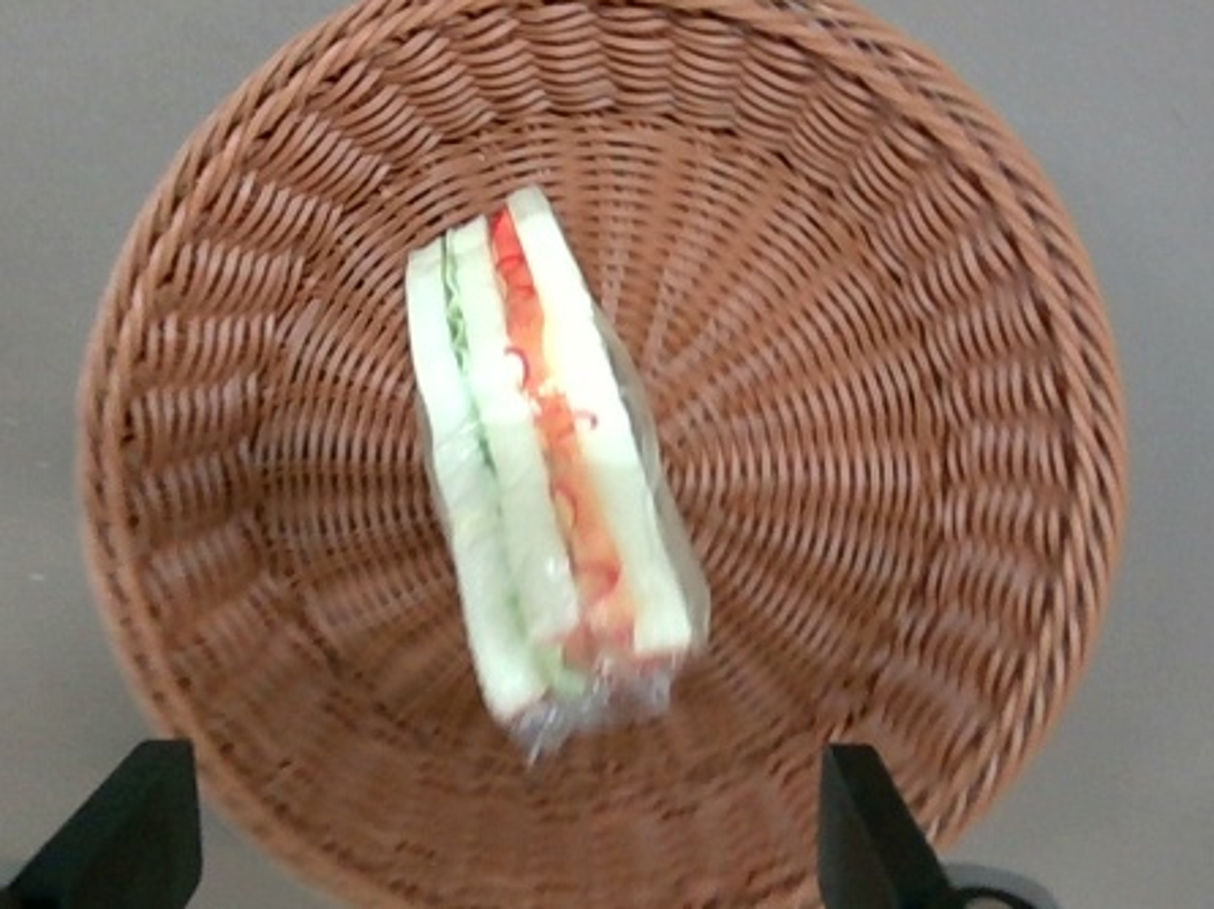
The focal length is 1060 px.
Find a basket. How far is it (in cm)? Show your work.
Position in the image: (915, 246)
Endpoints: (164, 727), (1040, 177)
Apparent span = √((1040 - 164)² + (727 - 177)²) = 1034 px
Real span ≈ 28.9 cm
Depth = focal length · real span / apparent span = 1060 · 28.9 / 1034 = 29.6 cm
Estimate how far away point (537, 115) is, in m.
0.32
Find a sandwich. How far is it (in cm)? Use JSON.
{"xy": [543, 464], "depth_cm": 24.5}
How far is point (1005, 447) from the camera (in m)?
0.31
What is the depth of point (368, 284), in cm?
33.1
